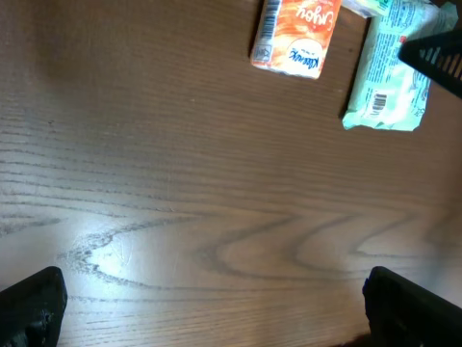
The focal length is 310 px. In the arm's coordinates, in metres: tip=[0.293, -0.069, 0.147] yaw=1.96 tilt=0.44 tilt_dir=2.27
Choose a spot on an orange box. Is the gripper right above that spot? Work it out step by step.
Orange box: at (298, 20)
Going straight down, the gripper lands at: (124, 156)
Gap right in the image ≈ 0.120 m
Gap up in the image ≈ 0.096 m
Image right, in the arm's axes = (cos(yaw), sin(yaw)) = (cos(1.96), sin(1.96)) = (-0.379, 0.925)
Image up, in the arm's axes = (-sin(yaw), cos(yaw)) = (-0.925, -0.379)
Move = gap right × image right + gap up × image up = 0.120 × (-0.379, 0.925) + 0.096 × (-0.925, -0.379) = (-0.134, 0.075) m
New position = tip + move = (0.293, -0.069) + (-0.134, 0.075) = (0.159, 0.006) m
Length of the move = √((-0.134)² + 0.075²) = 0.154 m
Lined up (within 0.02 m)? 0.154 ≥ 0.02, so no
